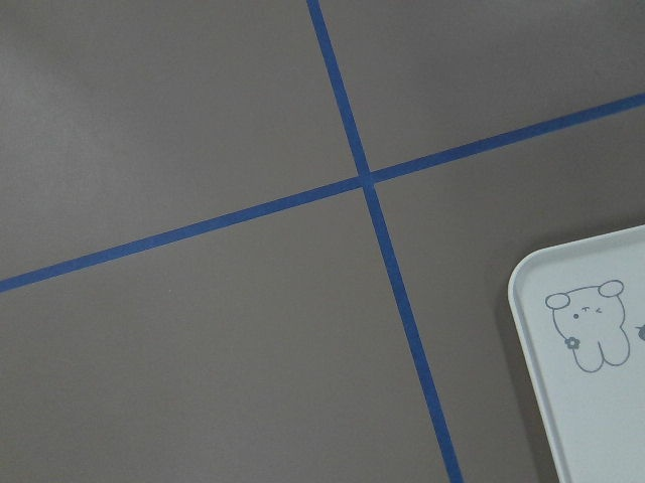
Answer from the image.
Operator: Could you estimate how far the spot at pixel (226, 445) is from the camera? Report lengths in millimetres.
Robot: 374 millimetres.
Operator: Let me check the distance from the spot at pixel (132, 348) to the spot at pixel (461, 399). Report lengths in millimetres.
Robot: I get 269 millimetres.
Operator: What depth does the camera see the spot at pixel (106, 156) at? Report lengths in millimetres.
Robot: 411 millimetres or so.
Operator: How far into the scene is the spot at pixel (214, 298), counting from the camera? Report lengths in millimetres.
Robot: 389 millimetres from the camera.
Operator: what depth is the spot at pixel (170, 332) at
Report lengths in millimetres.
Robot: About 389 millimetres.
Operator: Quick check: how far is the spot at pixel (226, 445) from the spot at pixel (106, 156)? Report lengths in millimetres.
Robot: About 266 millimetres, straight-line.
